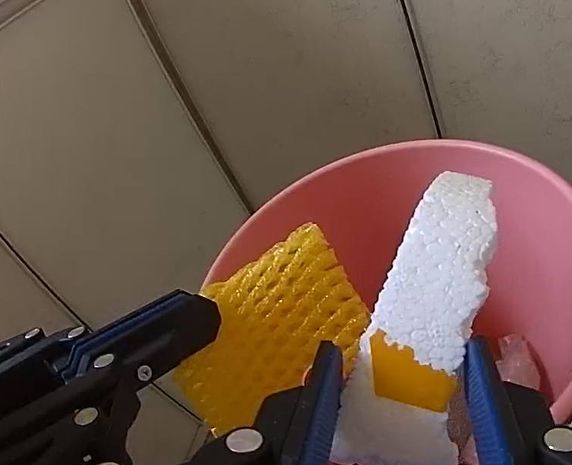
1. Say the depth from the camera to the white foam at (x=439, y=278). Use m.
Approximately 0.121 m.
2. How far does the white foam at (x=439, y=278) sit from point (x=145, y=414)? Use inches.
Approximately 24.8 in.
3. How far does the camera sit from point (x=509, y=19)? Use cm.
Approximately 44.4 cm.
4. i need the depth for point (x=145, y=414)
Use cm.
Approximately 63.9 cm.
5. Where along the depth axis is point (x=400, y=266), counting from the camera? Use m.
Approximately 0.127 m.
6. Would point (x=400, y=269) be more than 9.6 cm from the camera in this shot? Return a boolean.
True
